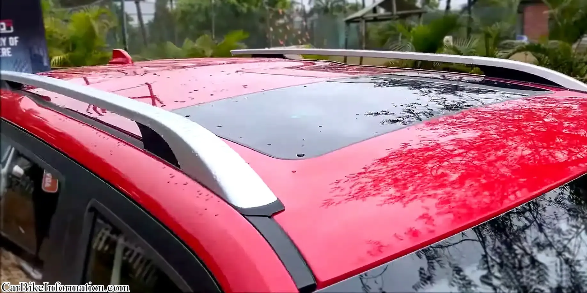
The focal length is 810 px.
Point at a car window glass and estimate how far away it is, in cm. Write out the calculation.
Pixel: (340, 111)
Edges: (173, 111), (534, 91)
Span in pixels = sqrt((534 - 173)^2 + (111 - 91)^2) = 362 px
Actual span: about 76.0 cm
Distance = focal length * actual span / span in pixels = 810 * 76.0 / 362 = 170.1 cm
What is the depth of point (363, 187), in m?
1.359
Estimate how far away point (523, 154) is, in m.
1.435
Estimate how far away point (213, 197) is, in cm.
129.9
